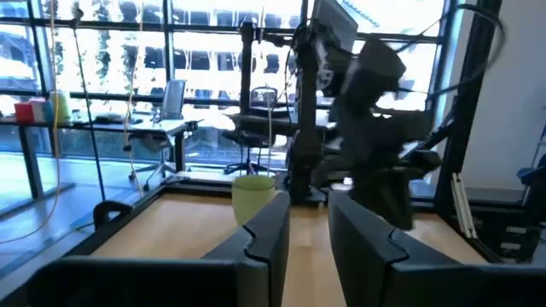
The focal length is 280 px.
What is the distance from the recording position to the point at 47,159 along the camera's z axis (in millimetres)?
3103

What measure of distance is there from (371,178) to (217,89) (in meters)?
3.038

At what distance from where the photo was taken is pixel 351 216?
0.081 meters

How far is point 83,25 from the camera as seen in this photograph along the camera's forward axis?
3.002 meters

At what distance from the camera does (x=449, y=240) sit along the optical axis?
23.18 inches

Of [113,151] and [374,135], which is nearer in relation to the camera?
[374,135]

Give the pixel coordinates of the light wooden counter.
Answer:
[179,225]

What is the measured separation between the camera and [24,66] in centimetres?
305.3

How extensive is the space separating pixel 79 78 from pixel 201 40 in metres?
1.461

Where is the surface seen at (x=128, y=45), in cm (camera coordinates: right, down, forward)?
(-164.4, -123.4, 305.8)

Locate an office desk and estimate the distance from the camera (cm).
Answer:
(145,128), 189.0 cm

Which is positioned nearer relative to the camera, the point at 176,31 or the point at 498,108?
the point at 498,108

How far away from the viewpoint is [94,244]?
0.485 meters

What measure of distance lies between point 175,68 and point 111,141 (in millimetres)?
1081

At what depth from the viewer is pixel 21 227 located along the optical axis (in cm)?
193.8

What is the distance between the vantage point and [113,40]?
304.3 cm

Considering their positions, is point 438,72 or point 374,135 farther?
point 438,72

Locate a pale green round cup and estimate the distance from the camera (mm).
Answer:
(252, 194), 529 mm

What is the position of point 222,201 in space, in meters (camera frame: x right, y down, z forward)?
(-0.136, 0.117, 0.705)

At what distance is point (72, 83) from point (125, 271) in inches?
155.25
